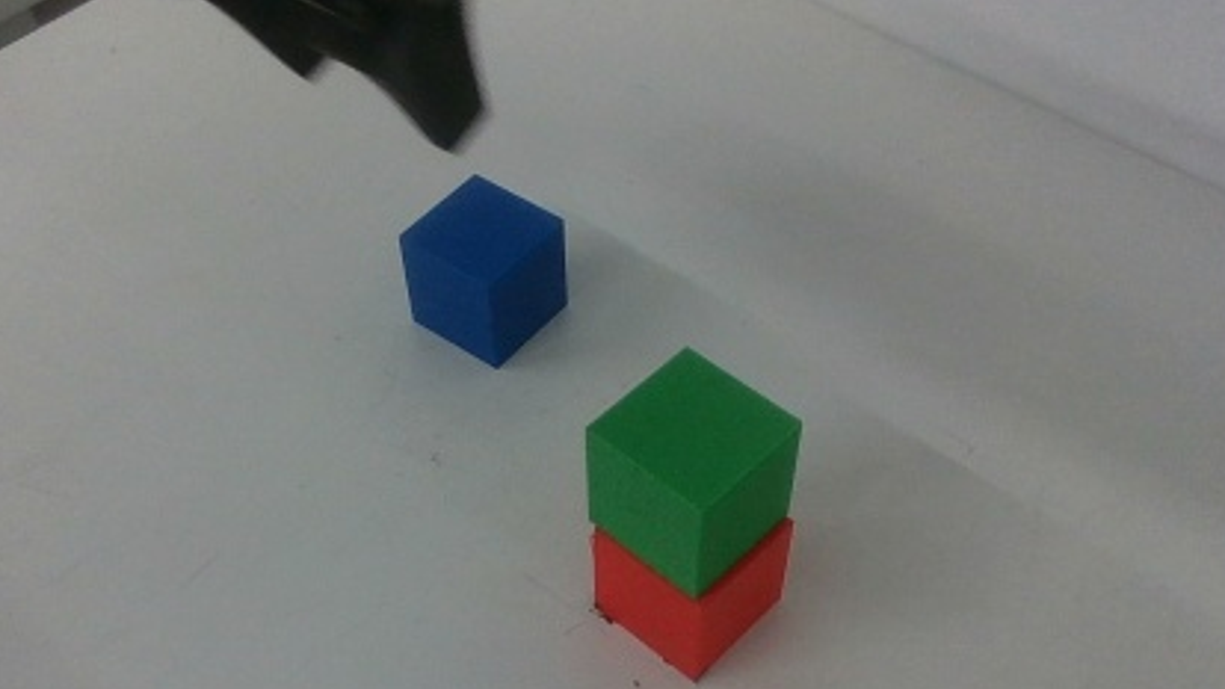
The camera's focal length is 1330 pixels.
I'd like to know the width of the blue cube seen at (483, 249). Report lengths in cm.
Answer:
7.3cm.
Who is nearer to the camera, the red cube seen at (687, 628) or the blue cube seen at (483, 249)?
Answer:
The red cube.
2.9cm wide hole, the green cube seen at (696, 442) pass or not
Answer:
No.
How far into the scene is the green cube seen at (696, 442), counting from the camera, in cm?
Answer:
42.0cm.
